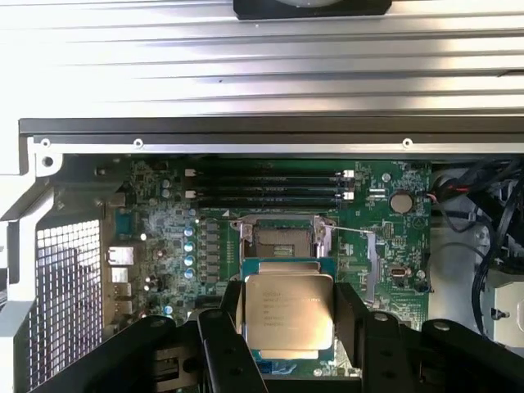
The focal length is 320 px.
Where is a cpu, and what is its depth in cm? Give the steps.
Position in the image: (288, 314)
Edge pixels: (286, 259), (286, 359)
Size in pixels = 359 - 259 = 100 px
Actual size ~ 4.2 cm
Depth = focal length * actual size / size in pixels = 320 * 4.2 / 100 = 13.4 cm
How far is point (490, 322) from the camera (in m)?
0.234
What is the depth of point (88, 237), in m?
0.269
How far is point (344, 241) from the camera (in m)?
0.313
